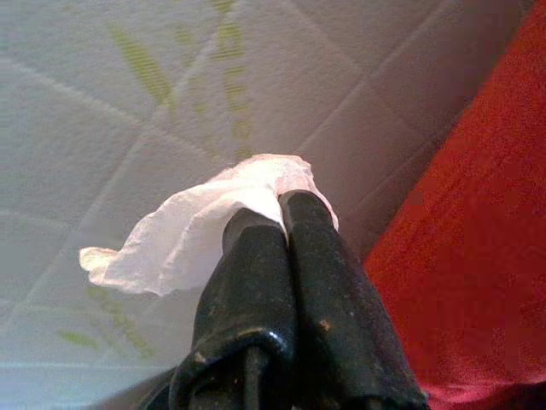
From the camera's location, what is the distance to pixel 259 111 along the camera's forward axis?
0.741 ft

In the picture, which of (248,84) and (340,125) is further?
(340,125)

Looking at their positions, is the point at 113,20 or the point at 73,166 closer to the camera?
the point at 113,20

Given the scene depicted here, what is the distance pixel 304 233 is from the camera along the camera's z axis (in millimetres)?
69

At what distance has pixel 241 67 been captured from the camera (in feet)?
0.663

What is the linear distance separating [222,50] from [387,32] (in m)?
0.104

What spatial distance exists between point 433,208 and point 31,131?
0.760 feet

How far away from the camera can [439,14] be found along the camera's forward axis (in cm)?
21.1

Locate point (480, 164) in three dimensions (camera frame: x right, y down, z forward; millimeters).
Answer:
(102, -19, 160)

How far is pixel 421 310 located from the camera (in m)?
0.224

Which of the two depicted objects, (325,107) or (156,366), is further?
(156,366)

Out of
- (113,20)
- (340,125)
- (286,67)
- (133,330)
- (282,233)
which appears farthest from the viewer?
(133,330)

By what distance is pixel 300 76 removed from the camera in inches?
8.51

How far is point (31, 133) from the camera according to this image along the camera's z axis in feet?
0.649

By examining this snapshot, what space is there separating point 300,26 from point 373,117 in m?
0.093

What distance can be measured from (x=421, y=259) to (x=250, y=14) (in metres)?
0.170

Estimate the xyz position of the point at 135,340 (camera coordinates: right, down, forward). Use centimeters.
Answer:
(-15.6, 16.1, 41.1)

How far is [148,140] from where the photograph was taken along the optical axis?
0.719 ft

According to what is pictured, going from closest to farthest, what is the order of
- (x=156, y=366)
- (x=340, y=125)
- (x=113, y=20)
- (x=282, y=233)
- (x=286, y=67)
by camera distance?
(x=282, y=233) < (x=113, y=20) < (x=286, y=67) < (x=340, y=125) < (x=156, y=366)

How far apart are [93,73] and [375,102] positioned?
0.182m

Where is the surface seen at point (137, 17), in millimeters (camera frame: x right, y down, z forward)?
(-63, -93, 170)

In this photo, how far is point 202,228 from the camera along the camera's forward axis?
0.303ft

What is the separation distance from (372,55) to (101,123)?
0.568 feet
